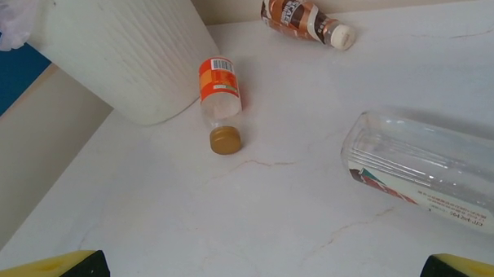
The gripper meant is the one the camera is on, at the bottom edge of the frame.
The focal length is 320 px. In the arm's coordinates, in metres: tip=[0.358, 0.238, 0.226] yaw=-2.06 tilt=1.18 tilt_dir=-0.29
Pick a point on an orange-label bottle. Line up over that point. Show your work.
Orange-label bottle: at (220, 88)
Going straight down, the gripper lands: below the image
Gap right in the image ≈ -0.137 m
Gap up in the image ≈ 0.312 m
Image right, in the arm's axes = (cos(yaw), sin(yaw)) = (cos(-2.06), sin(-2.06)) = (-0.470, -0.883)
Image up, in the arm's axes = (-sin(yaw), cos(yaw)) = (0.883, -0.470)
Move = gap right × image right + gap up × image up = -0.137 × (-0.470, -0.883) + 0.312 × (0.883, -0.470) = (0.340, -0.026) m
Target = tip + move = (0.358, 0.238) + (0.340, -0.026) = (0.698, 0.212) m
Length of the move = √(0.340² + (-0.026)²) = 0.341 m
Already lined up (within 0.02 m)? 0.341 ≥ 0.02, so no
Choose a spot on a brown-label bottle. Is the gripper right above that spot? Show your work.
Brown-label bottle: at (300, 16)
Going straight down, the gripper lands: below the image
Gap right in the image ≈ -0.013 m
Gap up in the image ≈ 0.417 m
Image right, in the arm's axes = (cos(yaw), sin(yaw)) = (cos(-2.06), sin(-2.06)) = (-0.470, -0.883)
Image up, in the arm's axes = (-sin(yaw), cos(yaw)) = (0.883, -0.470)
Move = gap right × image right + gap up × image up = -0.013 × (-0.470, -0.883) + 0.417 × (0.883, -0.470) = (0.374, -0.185) m
Target = tip + move = (0.358, 0.238) + (0.374, -0.185) = (0.732, 0.053) m
Length of the move = √(0.374² + (-0.185)²) = 0.417 m
Lined up (within 0.02 m)? 0.417 ≥ 0.02, so no
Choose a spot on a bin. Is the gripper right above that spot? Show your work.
Bin: at (122, 31)
Going straight down, the gripper lands: below the image
Gap right in the image ≈ -0.229 m
Gap up in the image ≈ 0.358 m
Image right, in the arm's axes = (cos(yaw), sin(yaw)) = (cos(-2.06), sin(-2.06)) = (-0.470, -0.883)
Image up, in the arm's axes = (-sin(yaw), cos(yaw)) = (0.883, -0.470)
Move = gap right × image right + gap up × image up = -0.229 × (-0.470, -0.883) + 0.358 × (0.883, -0.470) = (0.424, 0.034) m
Target = tip + move = (0.358, 0.238) + (0.424, 0.034) = (0.782, 0.272) m
Length of the move = √(0.424² + 0.034²) = 0.425 m
Lined up (within 0.02 m)? 0.425 ≥ 0.02, so no
